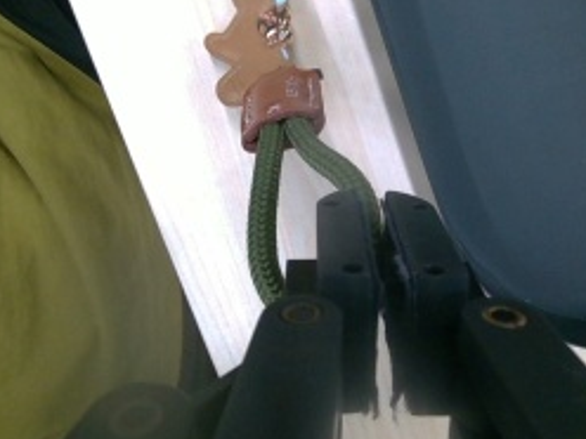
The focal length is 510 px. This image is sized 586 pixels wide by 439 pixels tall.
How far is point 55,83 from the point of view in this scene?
1.013 feet

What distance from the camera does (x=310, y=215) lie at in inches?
9.47

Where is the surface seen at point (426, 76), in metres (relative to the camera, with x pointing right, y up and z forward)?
(0.057, 0.061, 0.215)

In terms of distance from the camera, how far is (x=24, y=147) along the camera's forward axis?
295 millimetres

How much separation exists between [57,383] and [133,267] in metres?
0.089

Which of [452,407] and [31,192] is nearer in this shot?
[452,407]

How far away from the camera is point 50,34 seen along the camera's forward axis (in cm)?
32.1

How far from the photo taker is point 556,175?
8.36 inches

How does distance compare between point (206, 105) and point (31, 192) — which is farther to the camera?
point (31, 192)

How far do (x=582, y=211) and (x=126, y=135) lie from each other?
21.1 cm

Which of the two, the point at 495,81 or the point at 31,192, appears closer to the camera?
the point at 495,81

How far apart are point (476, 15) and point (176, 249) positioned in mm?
174

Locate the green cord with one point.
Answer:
[268, 227]

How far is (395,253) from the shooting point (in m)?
0.091

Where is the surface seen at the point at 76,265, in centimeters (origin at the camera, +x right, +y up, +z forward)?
(-12.2, -2.6, 29.9)

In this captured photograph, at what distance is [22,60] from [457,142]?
0.252 m

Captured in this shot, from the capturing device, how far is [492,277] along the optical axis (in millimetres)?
226

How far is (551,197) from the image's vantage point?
0.215m
